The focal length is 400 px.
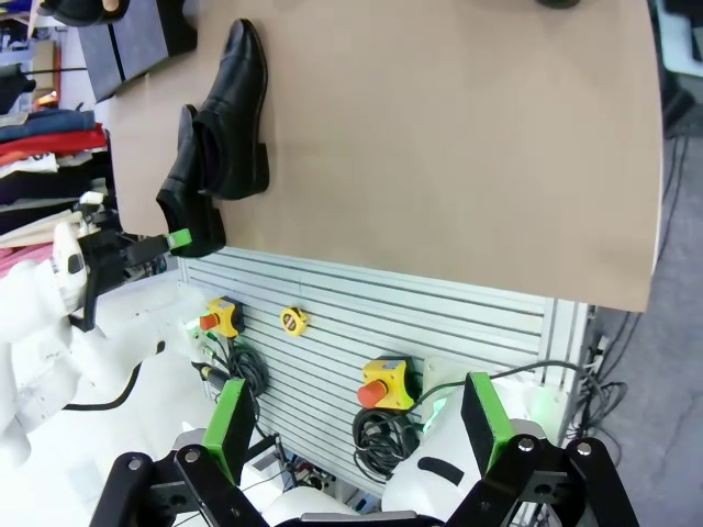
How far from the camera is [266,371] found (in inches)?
38.38

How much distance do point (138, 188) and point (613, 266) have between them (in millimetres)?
985

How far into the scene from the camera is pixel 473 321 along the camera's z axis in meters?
0.583

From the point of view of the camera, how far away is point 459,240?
42.5cm

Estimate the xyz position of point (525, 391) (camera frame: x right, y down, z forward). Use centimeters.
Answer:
(26.1, 18.3, 54.5)

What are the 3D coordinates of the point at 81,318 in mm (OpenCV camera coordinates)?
(-409, 75, 505)

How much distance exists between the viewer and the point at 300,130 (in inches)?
20.42

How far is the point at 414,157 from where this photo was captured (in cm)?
43.0

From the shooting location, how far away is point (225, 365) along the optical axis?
101.8cm

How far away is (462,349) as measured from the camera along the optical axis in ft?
1.991

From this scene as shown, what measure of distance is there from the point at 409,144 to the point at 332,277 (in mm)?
367

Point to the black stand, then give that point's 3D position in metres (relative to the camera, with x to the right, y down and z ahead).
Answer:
(133, 45), at (-0.438, -0.449, 0.625)

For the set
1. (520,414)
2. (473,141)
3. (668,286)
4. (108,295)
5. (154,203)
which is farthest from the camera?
(108,295)

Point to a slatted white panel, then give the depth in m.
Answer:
(461,331), 0.601 m

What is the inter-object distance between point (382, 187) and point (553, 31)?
26.2cm

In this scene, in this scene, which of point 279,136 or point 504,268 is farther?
point 279,136

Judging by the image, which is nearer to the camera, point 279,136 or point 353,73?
point 353,73

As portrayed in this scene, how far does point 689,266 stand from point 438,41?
105.6cm

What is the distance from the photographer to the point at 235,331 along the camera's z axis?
37.51 inches
